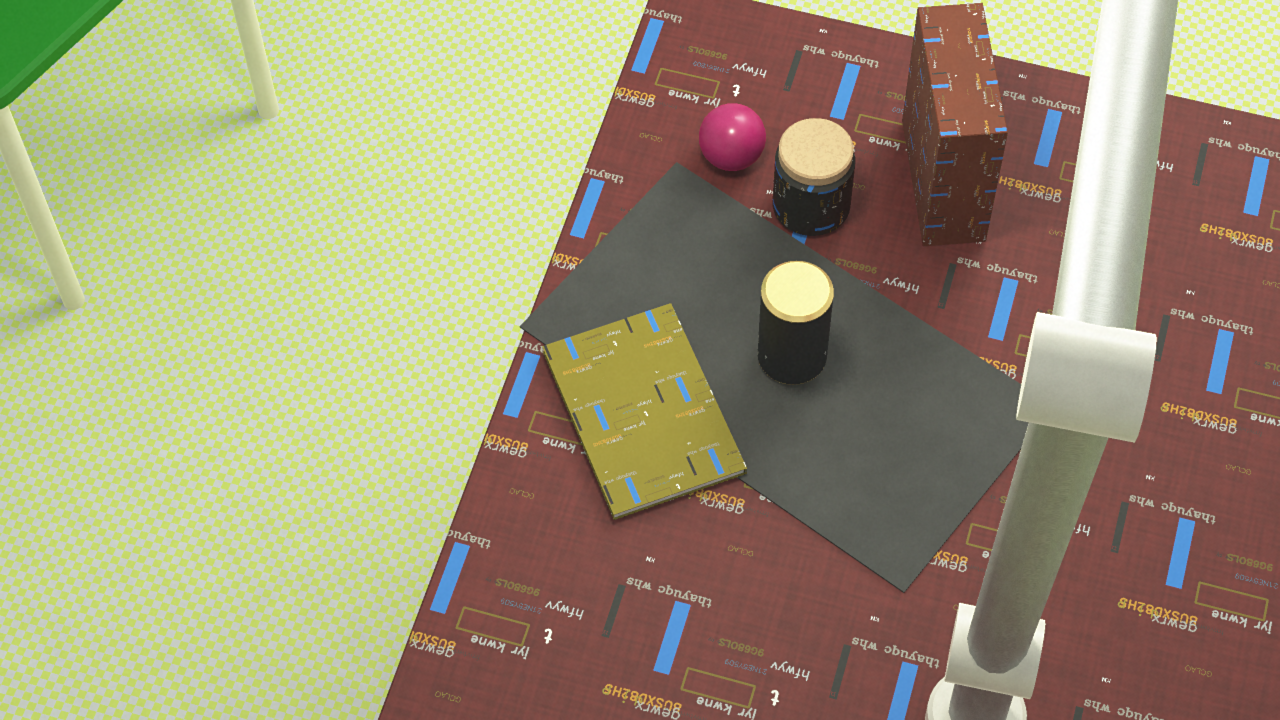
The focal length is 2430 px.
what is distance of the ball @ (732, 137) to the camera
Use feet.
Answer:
7.8ft
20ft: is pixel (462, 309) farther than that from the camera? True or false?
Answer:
false
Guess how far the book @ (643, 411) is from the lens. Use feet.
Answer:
7.4ft
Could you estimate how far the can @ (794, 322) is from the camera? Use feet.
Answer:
7.2ft
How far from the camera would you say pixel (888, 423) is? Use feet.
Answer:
7.5ft
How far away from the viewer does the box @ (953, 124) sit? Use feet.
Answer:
7.3ft
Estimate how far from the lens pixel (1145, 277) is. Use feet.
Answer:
7.7ft
